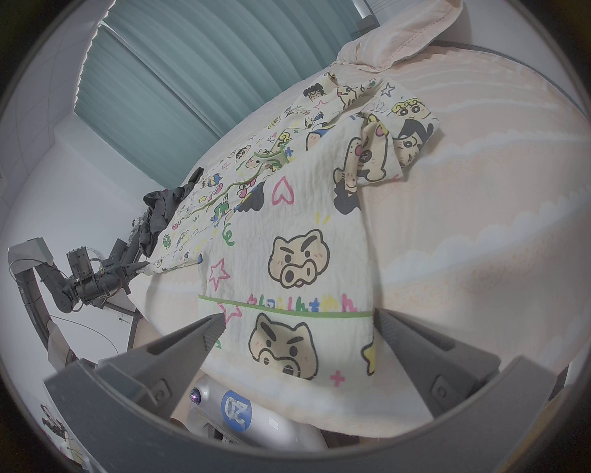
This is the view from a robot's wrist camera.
Given the spot at (315, 206) and the spot at (154, 296), return the one closer to the camera.
spot at (315, 206)

Which is more close to camera, the spot at (287, 315) or the spot at (367, 104)?
spot at (287, 315)

Which is further off, the spot at (355, 212) or the spot at (157, 154)?
spot at (157, 154)

What depth does the camera see the spot at (261, 329) at? Answer in centimetres. Just the number.
9.4

Tell me the distance between the spot at (154, 296) and the spot at (287, 315). Answer in centimetres. Just the number.
38.0

Distance, the spot at (261, 329) to the spot at (367, 104)? Answer in centimetres. Just the number.
27.9

